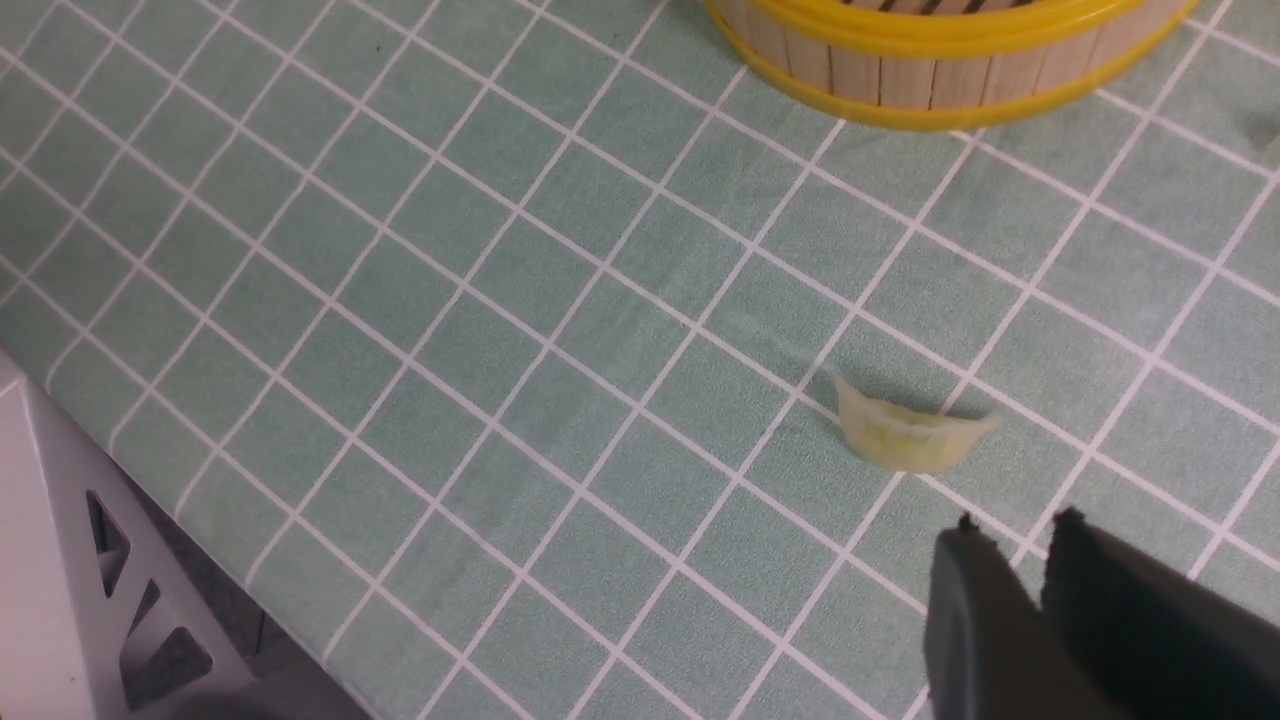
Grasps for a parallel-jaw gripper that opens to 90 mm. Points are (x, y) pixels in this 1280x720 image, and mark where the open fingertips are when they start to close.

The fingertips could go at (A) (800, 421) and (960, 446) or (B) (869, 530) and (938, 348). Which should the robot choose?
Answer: B

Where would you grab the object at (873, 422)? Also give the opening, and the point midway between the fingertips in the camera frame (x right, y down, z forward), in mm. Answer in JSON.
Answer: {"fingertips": [[887, 500], [918, 382]], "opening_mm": 44, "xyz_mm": [88, 23, 329]}

